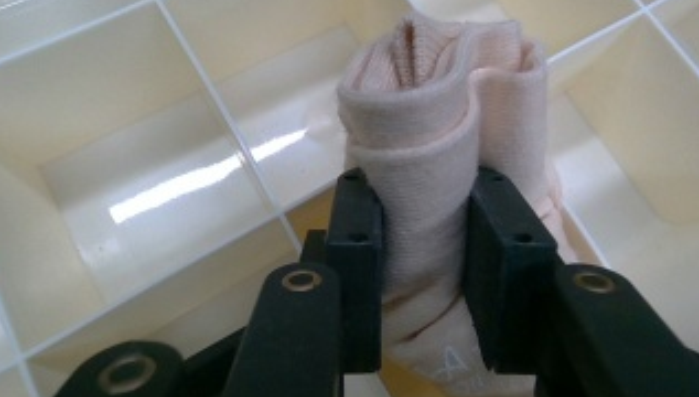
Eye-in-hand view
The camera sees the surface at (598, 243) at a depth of 15.7cm.
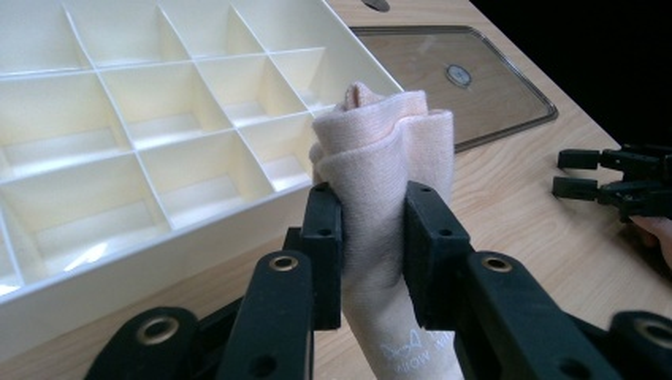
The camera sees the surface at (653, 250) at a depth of 39.2cm.
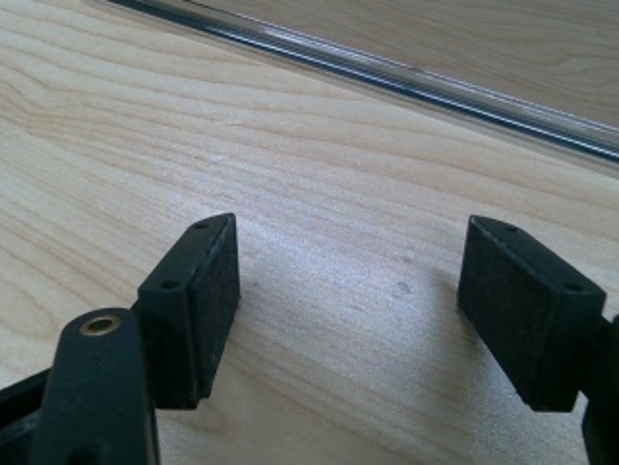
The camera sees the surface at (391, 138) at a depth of 13.1cm.
